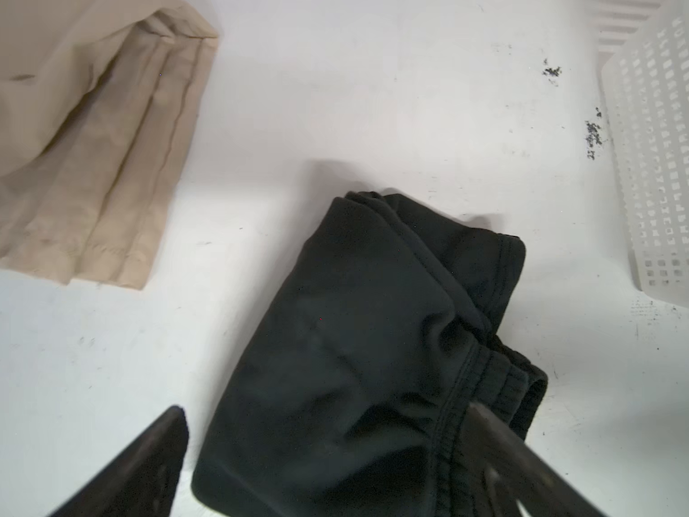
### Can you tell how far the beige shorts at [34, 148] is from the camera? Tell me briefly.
The distance between the lens and the beige shorts at [34, 148] is 20.2 cm.

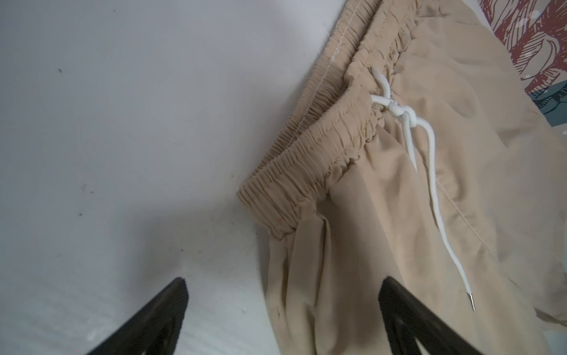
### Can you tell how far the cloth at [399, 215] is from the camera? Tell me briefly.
The distance between the lens and the cloth at [399, 215] is 14.7 cm.

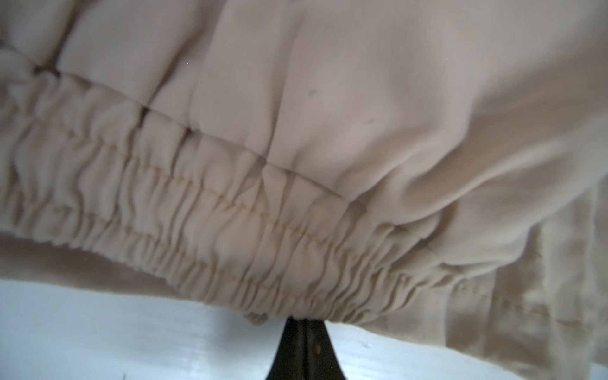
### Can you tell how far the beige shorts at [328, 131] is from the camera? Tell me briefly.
The distance between the lens and the beige shorts at [328, 131] is 7.3 cm.

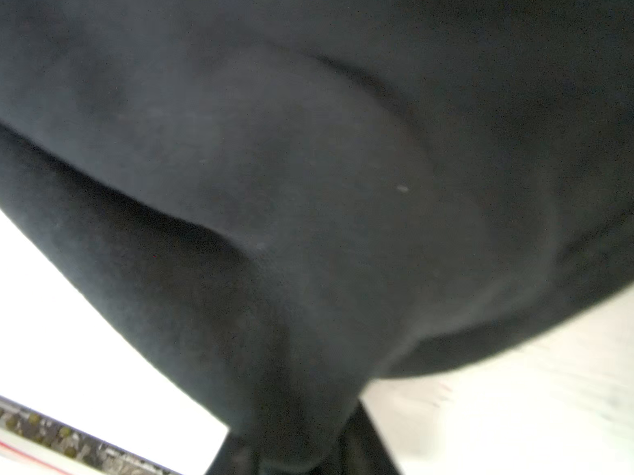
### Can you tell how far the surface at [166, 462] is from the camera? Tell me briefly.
The distance between the lens and the surface at [166, 462] is 11.5 cm.

